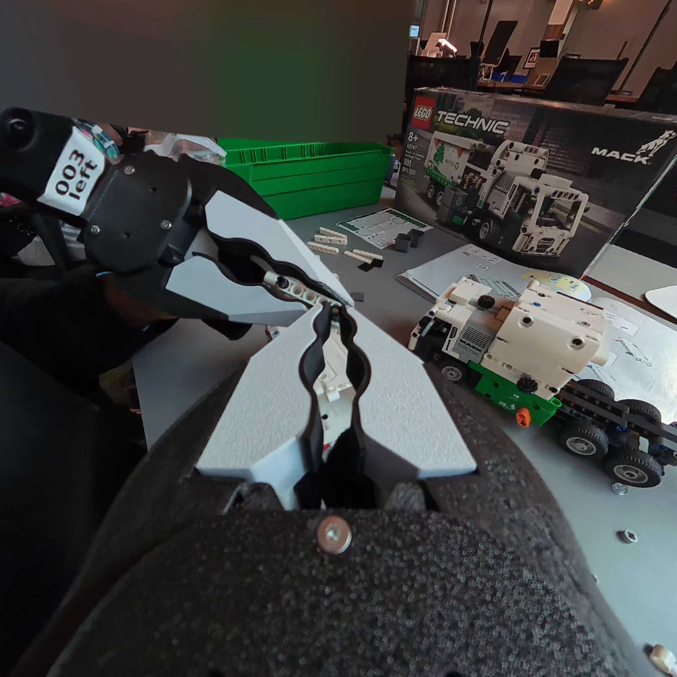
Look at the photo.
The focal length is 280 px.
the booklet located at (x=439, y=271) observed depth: 41.6 centimetres
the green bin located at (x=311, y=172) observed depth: 48.8 centimetres
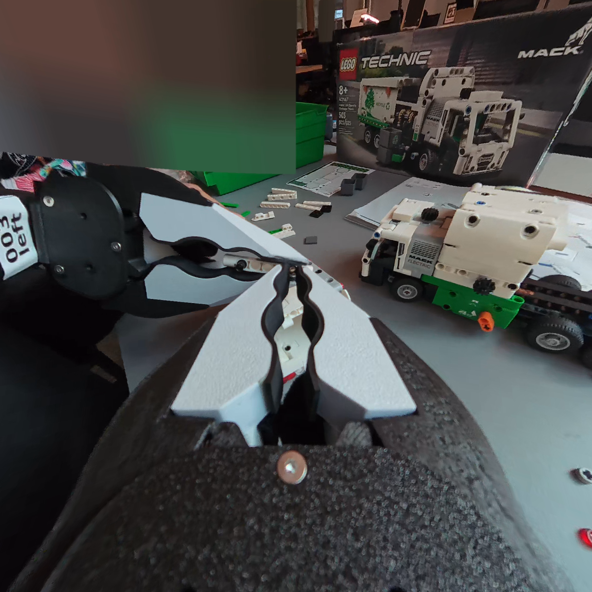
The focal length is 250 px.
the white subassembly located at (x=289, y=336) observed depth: 22.1 centimetres
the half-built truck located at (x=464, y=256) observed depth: 18.7 centimetres
